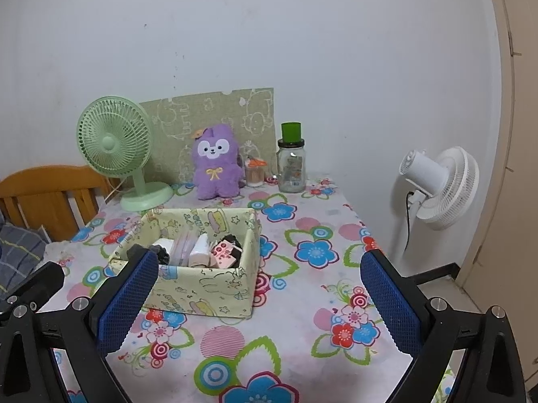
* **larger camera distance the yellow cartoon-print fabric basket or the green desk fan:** The green desk fan
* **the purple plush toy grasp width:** 119 millimeters
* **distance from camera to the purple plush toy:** 669 millimeters
